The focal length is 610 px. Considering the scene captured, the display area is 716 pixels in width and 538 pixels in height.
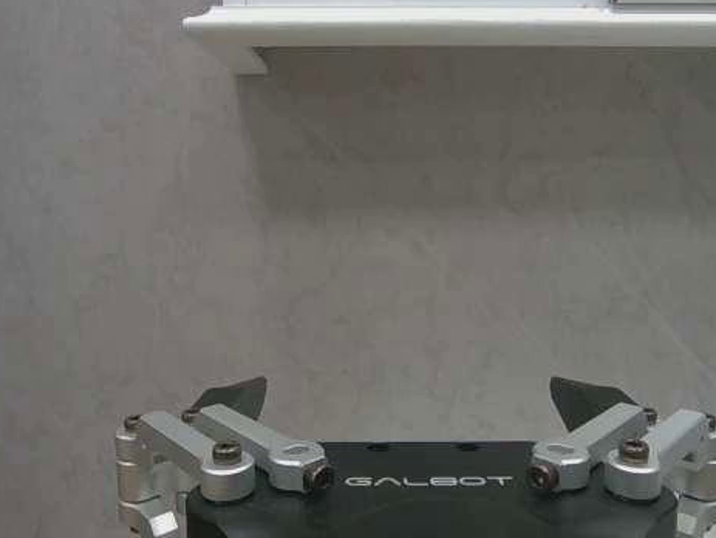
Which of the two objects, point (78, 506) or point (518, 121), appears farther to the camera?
point (78, 506)

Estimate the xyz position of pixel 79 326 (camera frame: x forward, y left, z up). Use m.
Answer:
(0.571, 0.257, -0.053)

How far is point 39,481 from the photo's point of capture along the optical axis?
23.21 inches

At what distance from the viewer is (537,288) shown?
538 millimetres

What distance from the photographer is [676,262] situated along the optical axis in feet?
1.73

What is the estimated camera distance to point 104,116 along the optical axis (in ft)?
1.80

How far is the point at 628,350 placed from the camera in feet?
1.77

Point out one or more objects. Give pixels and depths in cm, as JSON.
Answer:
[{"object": "cabinet", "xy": [529, 25], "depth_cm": 40.2}]

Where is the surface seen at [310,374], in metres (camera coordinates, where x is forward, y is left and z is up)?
(0.560, 0.043, -0.096)

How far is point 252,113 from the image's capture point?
0.54 metres

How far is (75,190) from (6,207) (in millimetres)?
67

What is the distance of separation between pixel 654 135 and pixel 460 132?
0.17m

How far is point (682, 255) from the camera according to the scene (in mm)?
526

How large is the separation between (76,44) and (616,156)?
492 millimetres

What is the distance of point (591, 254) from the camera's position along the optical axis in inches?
20.92

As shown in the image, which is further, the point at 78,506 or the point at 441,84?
the point at 78,506

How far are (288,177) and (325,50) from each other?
116 millimetres
